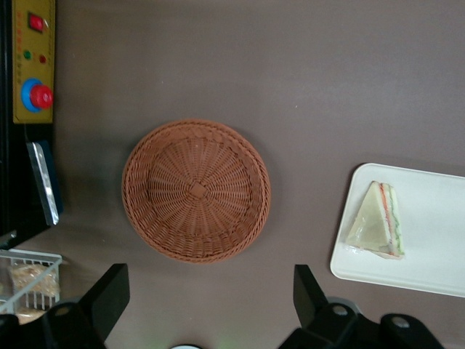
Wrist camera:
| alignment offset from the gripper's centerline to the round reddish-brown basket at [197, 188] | 63 millimetres to the left, then 40 millimetres down |
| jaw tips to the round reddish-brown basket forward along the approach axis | 426 millimetres |
